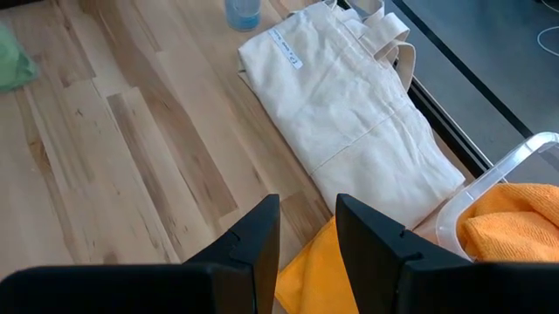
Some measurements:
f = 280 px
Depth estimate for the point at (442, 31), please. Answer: That's 188.7 cm.
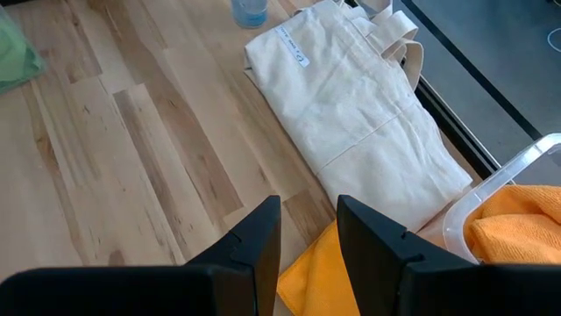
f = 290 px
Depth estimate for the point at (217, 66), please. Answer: That's 43.9 cm.
